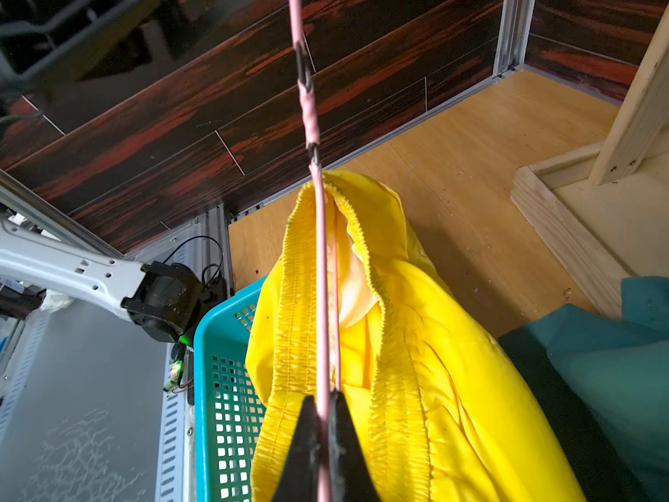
Operator: Which has the lower depth value, the point at (137,124) or the point at (268,147)?
Robot: the point at (137,124)
Operator: Tell me the distance between the camera and the point at (88,410). Use mm.
Robot: 450mm
Operator: Straight-line distance, the point at (137,124) to the point at (108,143) (mm)?
Robot: 69mm
Operator: What distance is the point at (515,38) from the camera at (mm)?
Robot: 619mm
Operator: Straight-line distance, the point at (648,40) to the point at (515,38) (mm)?
Robot: 228mm
Operator: Looking at this photo, what's the depth of the point at (648,40) (mm)?
Robot: 449mm
Operator: How far does the point at (229,389) lie from the point of view of this shot (mm)?
Robot: 329mm
